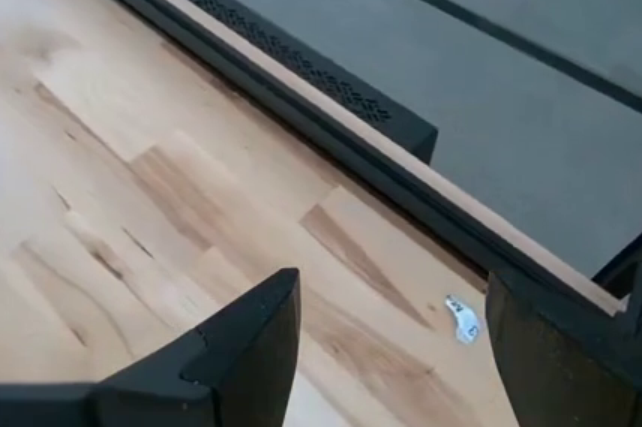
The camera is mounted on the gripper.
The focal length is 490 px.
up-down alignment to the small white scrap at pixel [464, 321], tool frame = 104 mm down.
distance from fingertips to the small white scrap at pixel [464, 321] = 185 mm.
